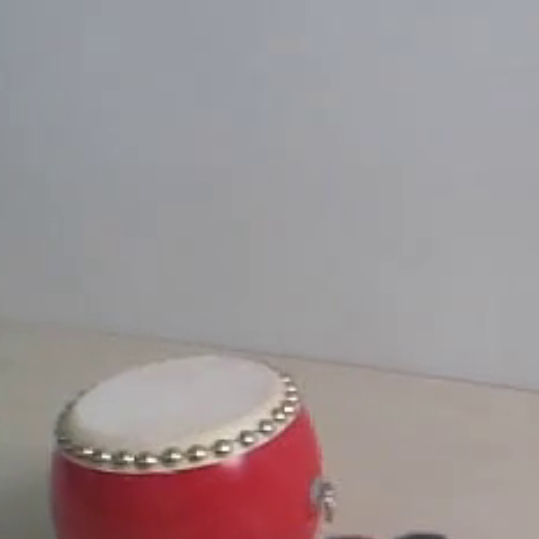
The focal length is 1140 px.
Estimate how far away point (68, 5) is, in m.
0.879
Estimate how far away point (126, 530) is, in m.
0.539
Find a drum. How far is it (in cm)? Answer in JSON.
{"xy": [190, 498], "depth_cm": 53.3}
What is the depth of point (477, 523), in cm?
64.0
